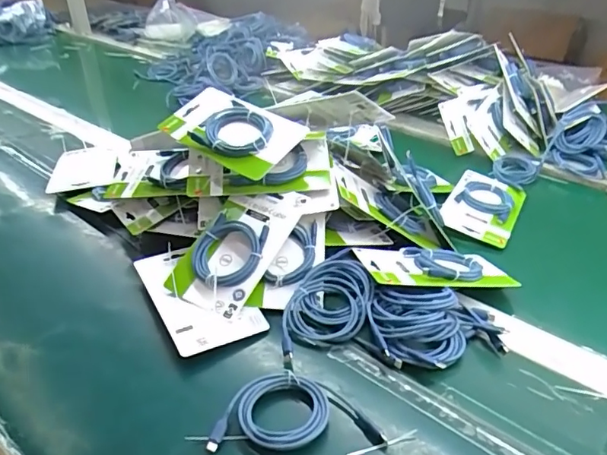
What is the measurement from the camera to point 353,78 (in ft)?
3.756

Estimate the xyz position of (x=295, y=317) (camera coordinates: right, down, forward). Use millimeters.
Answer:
(-9, 98, 576)

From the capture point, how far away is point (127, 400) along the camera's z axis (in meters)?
0.522

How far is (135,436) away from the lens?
1.581 ft

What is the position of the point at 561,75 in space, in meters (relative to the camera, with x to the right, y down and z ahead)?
(0.615, -0.362, 1.244)

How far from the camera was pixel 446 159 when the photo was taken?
0.993 meters

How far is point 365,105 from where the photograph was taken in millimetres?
664

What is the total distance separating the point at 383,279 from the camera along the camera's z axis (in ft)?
1.911

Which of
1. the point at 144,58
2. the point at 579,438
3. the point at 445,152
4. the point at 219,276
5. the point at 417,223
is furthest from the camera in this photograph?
the point at 144,58

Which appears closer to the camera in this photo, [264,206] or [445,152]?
[264,206]

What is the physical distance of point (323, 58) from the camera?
119.9 centimetres

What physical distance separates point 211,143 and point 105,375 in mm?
287

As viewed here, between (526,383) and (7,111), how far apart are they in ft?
3.825

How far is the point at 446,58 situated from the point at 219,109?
22.16 inches

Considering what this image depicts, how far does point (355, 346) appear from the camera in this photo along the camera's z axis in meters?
0.554

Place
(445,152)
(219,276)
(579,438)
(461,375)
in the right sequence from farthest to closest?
(445,152) → (219,276) → (461,375) → (579,438)

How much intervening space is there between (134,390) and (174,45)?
136.7cm

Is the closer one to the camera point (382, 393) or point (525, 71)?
point (382, 393)

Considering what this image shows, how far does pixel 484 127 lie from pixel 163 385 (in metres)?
0.703

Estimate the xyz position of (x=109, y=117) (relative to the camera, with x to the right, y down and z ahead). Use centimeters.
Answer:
(-60.5, -34.5, 164.1)

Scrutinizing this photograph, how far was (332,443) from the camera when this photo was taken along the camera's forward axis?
464 mm

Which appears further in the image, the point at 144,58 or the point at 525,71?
the point at 144,58

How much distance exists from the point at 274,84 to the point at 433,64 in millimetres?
419
